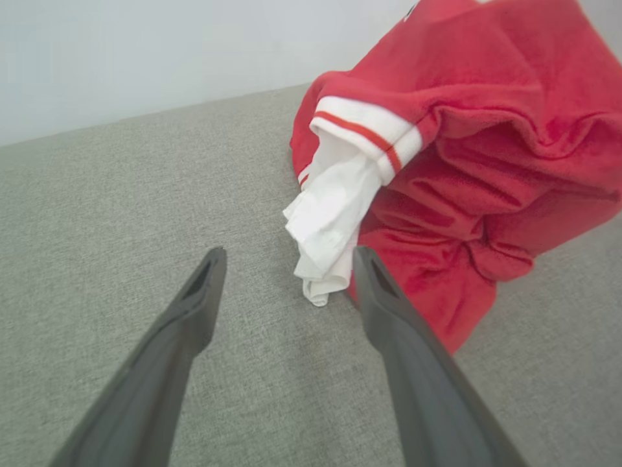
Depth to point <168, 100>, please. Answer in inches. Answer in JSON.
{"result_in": 18.9}

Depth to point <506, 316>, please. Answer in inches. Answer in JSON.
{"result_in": 7.4}

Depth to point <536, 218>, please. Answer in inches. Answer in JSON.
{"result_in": 6.2}

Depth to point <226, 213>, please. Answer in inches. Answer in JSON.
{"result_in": 8.6}

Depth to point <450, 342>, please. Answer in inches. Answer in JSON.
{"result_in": 6.2}

